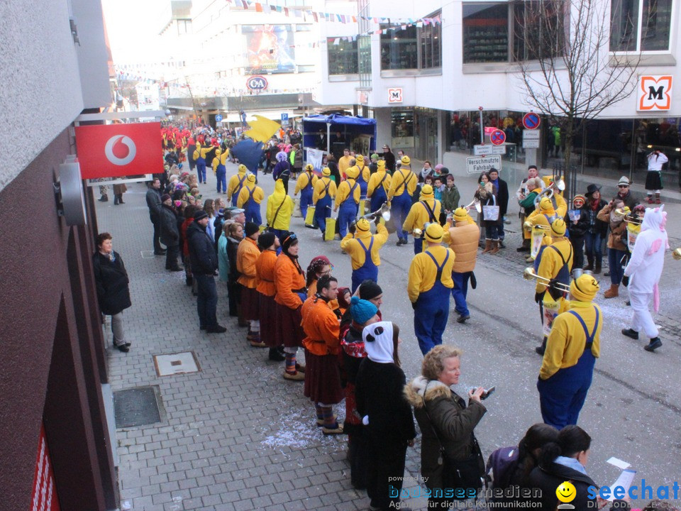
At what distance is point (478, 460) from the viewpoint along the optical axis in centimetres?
454

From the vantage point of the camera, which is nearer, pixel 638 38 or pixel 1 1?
pixel 1 1

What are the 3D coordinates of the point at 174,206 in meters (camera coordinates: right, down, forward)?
(-3.23, -0.94, 12.81)

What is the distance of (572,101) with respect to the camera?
1420cm

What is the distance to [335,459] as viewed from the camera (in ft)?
20.9

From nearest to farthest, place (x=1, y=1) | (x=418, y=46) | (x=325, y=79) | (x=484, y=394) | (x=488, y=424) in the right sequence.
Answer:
(x=1, y=1) < (x=484, y=394) < (x=488, y=424) < (x=418, y=46) < (x=325, y=79)

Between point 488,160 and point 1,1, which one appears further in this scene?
point 488,160

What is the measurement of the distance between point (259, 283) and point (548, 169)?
16498 millimetres

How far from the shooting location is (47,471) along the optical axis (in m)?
3.90

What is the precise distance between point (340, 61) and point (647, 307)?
29107 mm

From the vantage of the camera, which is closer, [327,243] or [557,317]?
[557,317]

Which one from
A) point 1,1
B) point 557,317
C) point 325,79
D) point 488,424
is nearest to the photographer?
point 1,1

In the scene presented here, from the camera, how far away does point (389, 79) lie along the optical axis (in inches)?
1166

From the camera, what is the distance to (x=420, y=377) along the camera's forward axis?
4.55m

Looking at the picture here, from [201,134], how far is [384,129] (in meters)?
11.4

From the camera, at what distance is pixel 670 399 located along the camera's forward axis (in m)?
7.29

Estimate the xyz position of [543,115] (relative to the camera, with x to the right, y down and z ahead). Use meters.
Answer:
(6.18, -4.27, 20.20)

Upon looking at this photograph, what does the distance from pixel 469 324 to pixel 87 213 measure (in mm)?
5698

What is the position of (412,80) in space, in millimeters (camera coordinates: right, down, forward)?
(3140, -7627, 28858)

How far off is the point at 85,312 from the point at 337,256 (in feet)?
29.9

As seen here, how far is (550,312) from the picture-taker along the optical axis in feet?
23.4

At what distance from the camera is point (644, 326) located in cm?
859

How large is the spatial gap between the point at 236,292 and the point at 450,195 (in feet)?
19.2
